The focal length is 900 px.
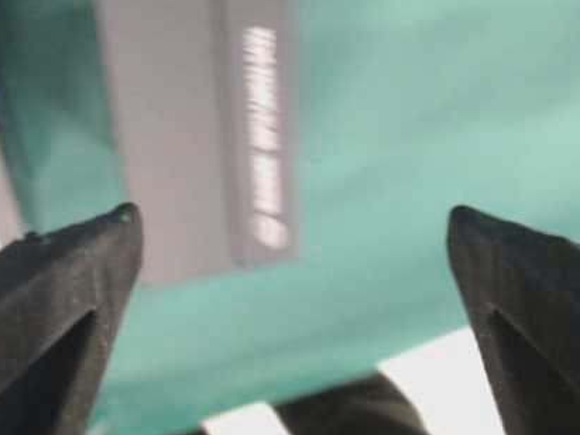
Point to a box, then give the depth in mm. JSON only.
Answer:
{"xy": [201, 74], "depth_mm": 247}

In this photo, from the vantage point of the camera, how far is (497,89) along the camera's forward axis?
1.249ft

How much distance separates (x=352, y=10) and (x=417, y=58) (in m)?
0.04

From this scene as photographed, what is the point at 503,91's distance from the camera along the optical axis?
0.38 m

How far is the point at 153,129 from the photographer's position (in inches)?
9.95

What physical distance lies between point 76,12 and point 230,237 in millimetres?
98

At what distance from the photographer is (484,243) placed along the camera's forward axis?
141mm

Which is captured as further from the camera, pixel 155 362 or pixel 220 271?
pixel 155 362

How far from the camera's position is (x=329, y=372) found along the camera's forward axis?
0.44 m

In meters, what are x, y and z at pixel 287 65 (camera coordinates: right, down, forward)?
(-0.001, -0.043, 0.252)

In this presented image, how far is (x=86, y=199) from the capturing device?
0.35 m

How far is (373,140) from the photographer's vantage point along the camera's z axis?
0.38m

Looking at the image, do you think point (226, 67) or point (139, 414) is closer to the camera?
point (226, 67)

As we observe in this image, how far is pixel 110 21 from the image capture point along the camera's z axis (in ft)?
0.76

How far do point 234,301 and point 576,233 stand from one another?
0.17 meters

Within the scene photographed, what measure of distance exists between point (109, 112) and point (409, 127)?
126 mm

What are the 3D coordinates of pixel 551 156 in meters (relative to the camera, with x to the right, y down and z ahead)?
(0.119, -0.028, 0.411)

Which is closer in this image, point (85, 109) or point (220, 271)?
point (220, 271)
